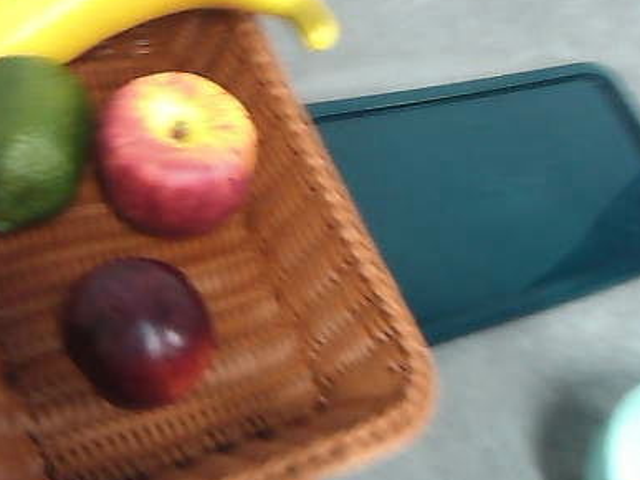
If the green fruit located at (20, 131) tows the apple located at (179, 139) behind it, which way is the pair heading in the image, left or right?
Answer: left
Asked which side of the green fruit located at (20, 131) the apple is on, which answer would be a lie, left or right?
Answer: left
